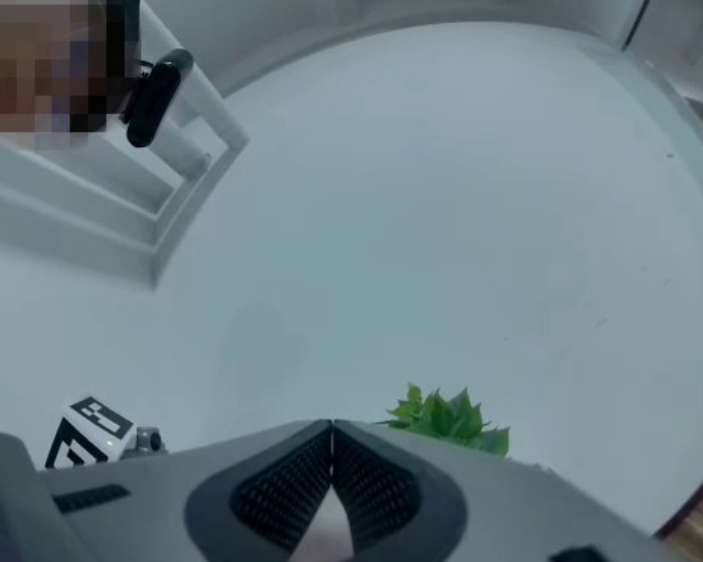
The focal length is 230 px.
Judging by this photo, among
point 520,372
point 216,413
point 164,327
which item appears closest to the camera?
point 520,372

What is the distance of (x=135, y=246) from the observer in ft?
2.16

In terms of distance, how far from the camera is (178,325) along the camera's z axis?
0.61 metres

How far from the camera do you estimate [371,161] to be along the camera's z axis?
0.62 metres

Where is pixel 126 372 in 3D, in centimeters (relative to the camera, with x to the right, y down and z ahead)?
(-74.3, 28.6, 51.1)

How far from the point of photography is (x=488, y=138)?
1.891ft

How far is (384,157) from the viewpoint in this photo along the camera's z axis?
2.020 feet

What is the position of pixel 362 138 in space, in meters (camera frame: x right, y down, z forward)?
(0.037, -0.432, 0.649)

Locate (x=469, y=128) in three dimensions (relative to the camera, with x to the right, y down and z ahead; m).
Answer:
(0.357, -0.462, 0.596)

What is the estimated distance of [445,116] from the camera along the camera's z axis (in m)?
0.62

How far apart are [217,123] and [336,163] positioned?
455 mm

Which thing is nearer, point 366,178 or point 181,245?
point 366,178

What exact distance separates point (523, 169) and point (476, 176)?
0.494 feet

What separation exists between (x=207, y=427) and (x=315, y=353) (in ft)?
1.36

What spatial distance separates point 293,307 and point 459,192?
0.51m

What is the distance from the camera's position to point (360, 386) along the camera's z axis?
1.538ft

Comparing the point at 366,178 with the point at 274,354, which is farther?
the point at 366,178

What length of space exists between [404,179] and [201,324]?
2.321 ft

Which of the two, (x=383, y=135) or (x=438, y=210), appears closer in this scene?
(x=438, y=210)

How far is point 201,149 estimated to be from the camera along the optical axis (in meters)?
0.74

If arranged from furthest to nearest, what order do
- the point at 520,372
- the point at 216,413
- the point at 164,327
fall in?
the point at 164,327 → the point at 216,413 → the point at 520,372

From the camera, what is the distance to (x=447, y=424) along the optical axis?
0.34m

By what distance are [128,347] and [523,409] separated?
3.759ft
